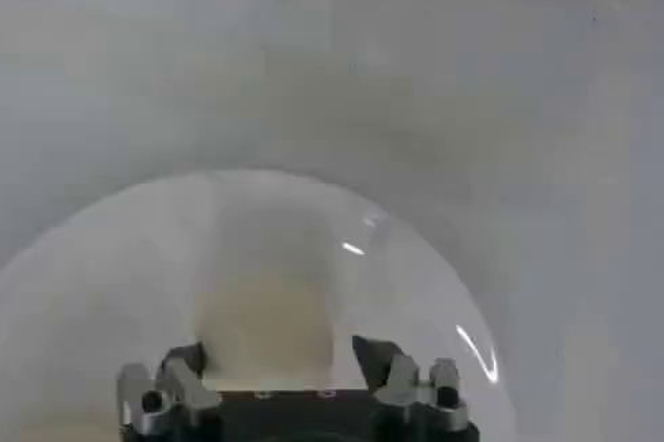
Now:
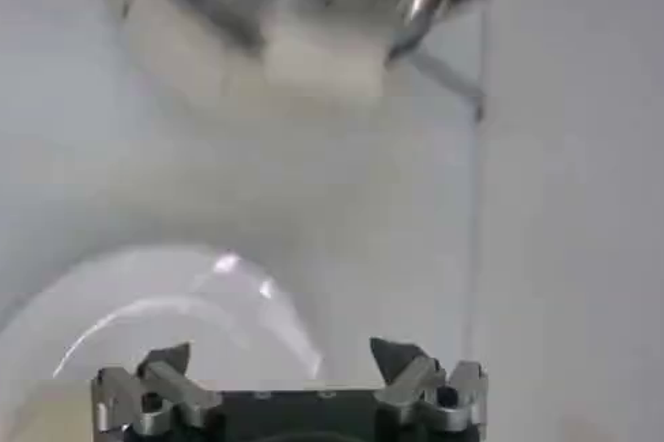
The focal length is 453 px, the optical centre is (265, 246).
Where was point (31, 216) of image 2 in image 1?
[31, 130]
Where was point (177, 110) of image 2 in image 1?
out of view
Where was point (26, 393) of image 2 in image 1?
[22, 421]
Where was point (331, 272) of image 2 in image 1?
[512, 237]
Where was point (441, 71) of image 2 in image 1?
out of view
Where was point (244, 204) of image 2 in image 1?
[376, 120]
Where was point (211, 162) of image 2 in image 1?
[324, 48]
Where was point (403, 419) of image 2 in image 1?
on the gripper
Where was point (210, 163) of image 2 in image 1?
[321, 50]
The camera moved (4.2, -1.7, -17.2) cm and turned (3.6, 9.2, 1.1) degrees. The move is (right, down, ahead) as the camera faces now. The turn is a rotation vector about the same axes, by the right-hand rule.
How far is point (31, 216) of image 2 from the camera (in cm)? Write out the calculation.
Match in image 1: (31, 130)
Lens distortion: small
Without the rotation = (31, 130) rotated by (-3.6, -9.2, -1.1) degrees = (-68, 155)
Parallax in x = -68 - 31 = -99 px
Pixels from centre = -68 - 265 = -333 px
Depth = (focal length * move right - pixels from centre * move ahead) / parallax = (453 * 4.2 - (-333) * (-17.2)) / (-99) = (1902.6 - 5727.6) / (-99) = -3825 / (-99) = 38.6 cm
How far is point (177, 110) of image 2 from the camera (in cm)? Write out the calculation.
Match in image 1: out of view, so can't triangulate
Depth ≈ 43.6 cm
